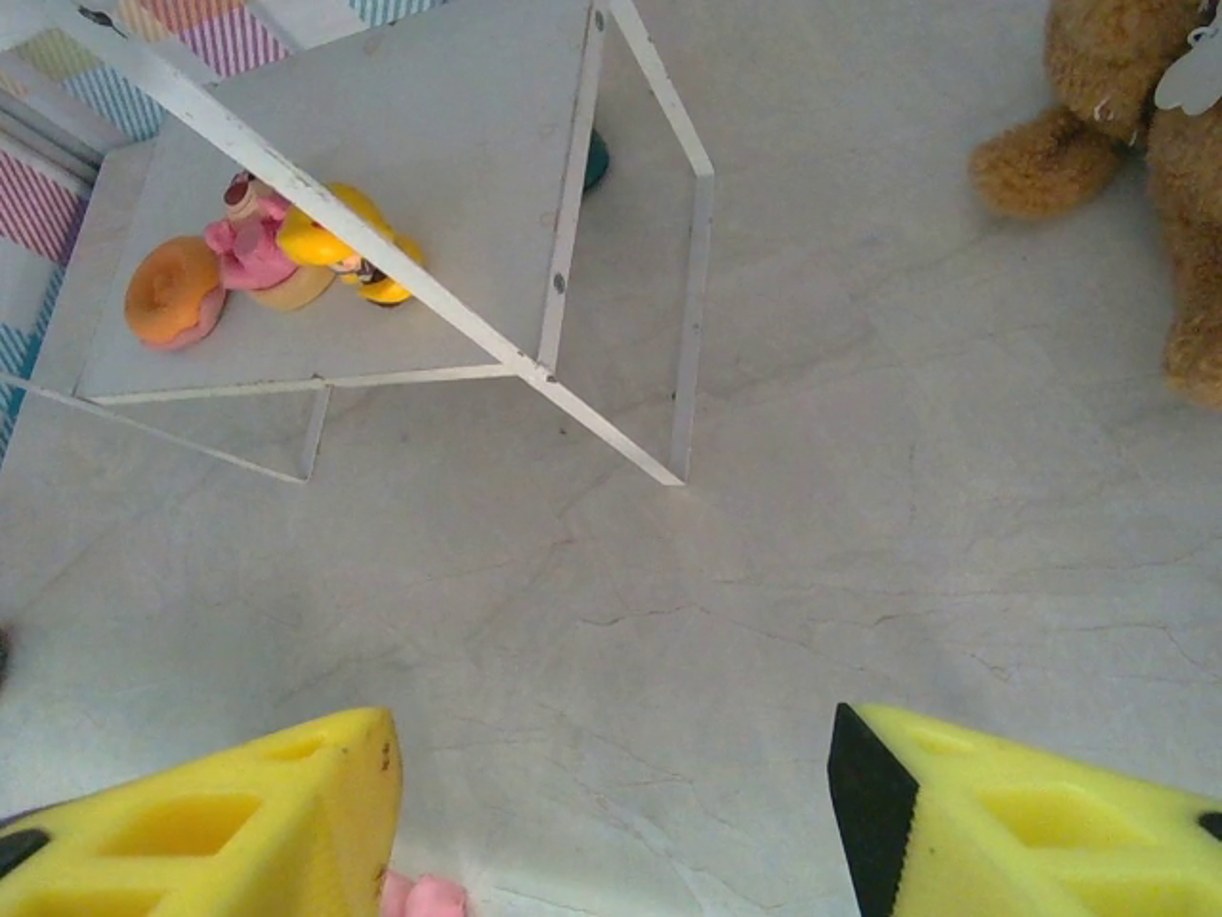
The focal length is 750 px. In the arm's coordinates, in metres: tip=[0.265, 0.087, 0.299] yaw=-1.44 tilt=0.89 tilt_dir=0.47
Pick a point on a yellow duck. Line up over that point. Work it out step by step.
Yellow duck: at (302, 239)
Where the gripper would land: (853, 746)
Offset right in the image ≈ -0.149 m
Offset up in the image ≈ 0.172 m
Image right, in the arm's axes = (cos(yaw), sin(yaw)) = (cos(-1.44), sin(-1.44)) = (0.130, -0.991)
Image up, in the arm's axes = (-sin(yaw), cos(yaw)) = (0.991, 0.130)
Move = offset right * image right + offset up * image up = -0.149 * (0.130, -0.991) + 0.172 * (0.991, 0.130) = (0.151, 0.170) m
New position = tip + move = (0.265, 0.087) + (0.151, 0.170) = (0.416, 0.257) m
Length of the move = sqrt(0.151^2 + 0.170^2) = 0.227 m
Lined up already (within 0.02 m)? 0.227 >= 0.02, so no
